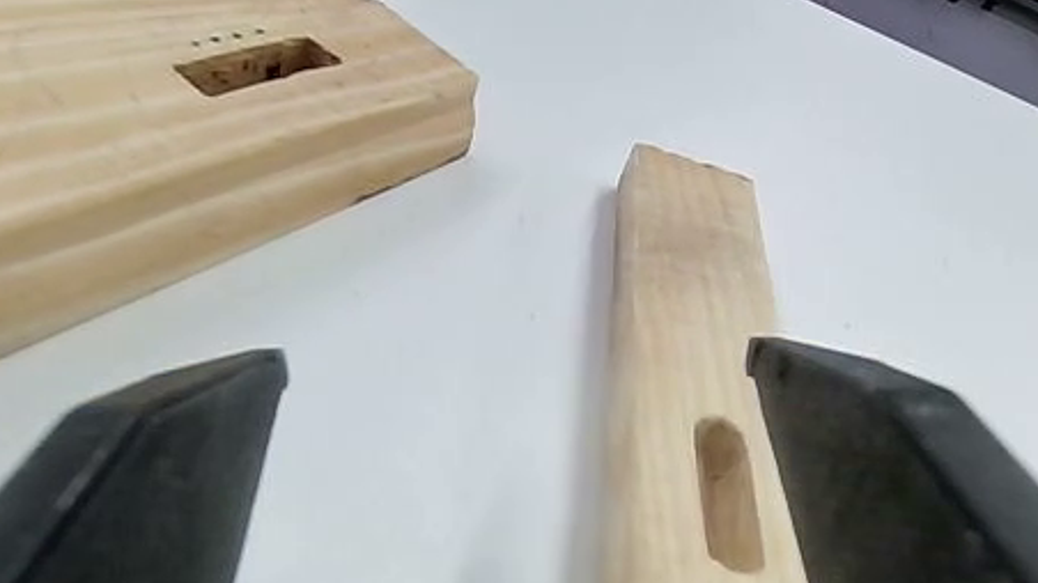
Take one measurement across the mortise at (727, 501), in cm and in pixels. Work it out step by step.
True span: about 3.3 cm
Opposite edges: (716, 417), (737, 570)
Span in the image = sqrt((737 - 716)^2 + (570 - 417)^2) = 154 px
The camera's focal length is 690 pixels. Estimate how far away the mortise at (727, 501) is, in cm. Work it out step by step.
Distance = focal length * true span / span in the image = 690 * 3.3 / 154 = 14.8 cm
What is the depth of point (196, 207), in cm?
15.5
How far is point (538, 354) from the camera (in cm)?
17.8
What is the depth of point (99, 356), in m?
0.144
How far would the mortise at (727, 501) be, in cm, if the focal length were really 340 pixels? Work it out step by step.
Distance = focal length * true span / span in the image = 340 * 3.3 / 154 = 7.3 cm
